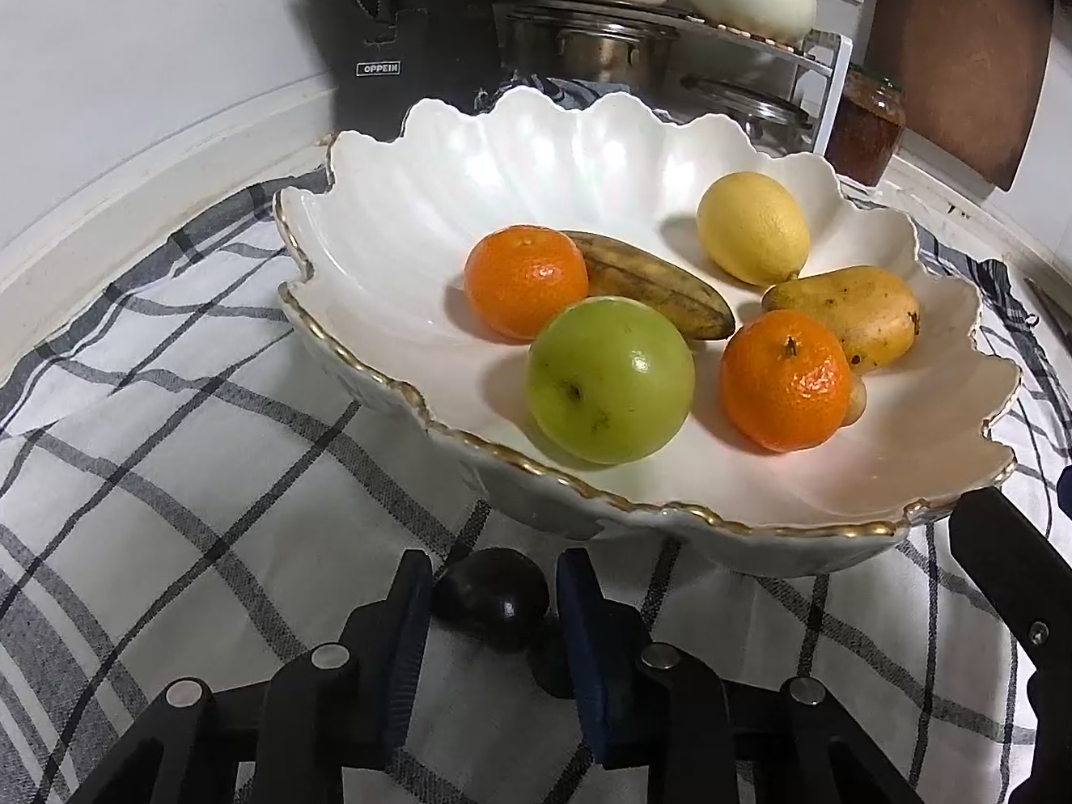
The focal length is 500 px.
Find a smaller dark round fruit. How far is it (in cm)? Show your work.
Position in the image: (492, 594)
Opposite edges: (445, 569), (542, 618)
Apparent size = sqrt((542 - 445)^2 + (618 - 569)^2) = 109 px
Actual size: about 2.7 cm
Distance from the camera = focal length * actual size / apparent size = 500 * 2.7 / 109 = 12.4 cm
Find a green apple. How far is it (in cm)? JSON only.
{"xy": [609, 368], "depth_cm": 12.2}
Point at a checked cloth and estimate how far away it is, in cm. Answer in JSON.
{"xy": [168, 500], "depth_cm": 14.7}
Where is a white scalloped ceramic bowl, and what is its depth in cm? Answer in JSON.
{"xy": [379, 306], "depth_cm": 16.2}
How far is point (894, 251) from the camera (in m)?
0.18
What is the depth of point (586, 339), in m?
0.12
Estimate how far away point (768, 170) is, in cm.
22.6
